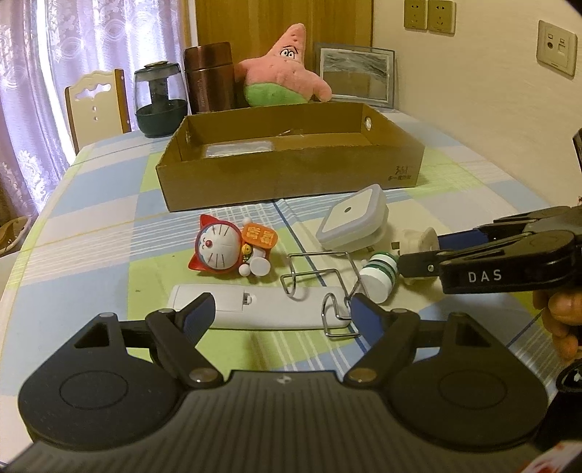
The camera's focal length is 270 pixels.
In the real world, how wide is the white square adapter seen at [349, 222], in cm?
6.9 centimetres or so.
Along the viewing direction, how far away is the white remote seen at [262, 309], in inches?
It's roughly 7.7 inches from the lens.
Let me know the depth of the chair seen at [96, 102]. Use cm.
Close to 91.6 centimetres.
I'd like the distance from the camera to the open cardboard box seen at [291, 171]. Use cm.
The camera is 30.4 centimetres from the open cardboard box seen at [291, 171].
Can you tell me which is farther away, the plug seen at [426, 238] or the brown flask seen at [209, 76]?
The brown flask, it's more distant.
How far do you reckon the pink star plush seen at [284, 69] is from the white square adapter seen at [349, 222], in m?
Around 0.455 metres, point to point.
